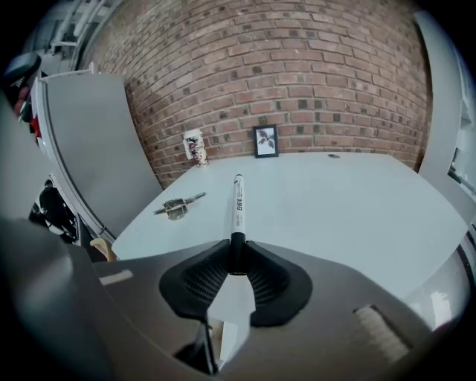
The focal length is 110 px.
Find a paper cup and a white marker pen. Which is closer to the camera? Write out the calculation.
Paper cup: at (194, 146), depth: about 48.3 cm
White marker pen: at (238, 205), depth: about 13.8 cm
Comparison: 13.8 < 48.3
Closer to the camera: white marker pen
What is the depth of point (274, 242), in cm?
17.3
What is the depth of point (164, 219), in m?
0.268
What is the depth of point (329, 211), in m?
0.194
